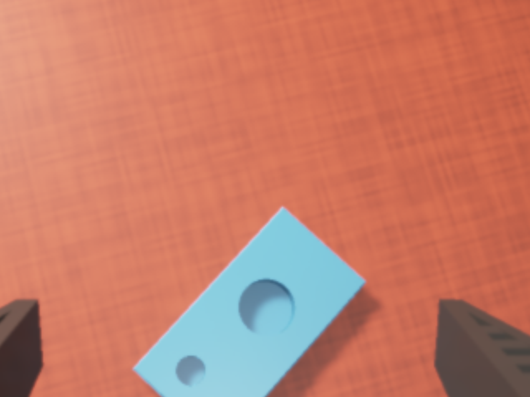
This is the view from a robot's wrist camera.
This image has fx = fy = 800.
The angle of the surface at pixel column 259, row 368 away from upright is 90 degrees.
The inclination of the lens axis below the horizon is 76 degrees.
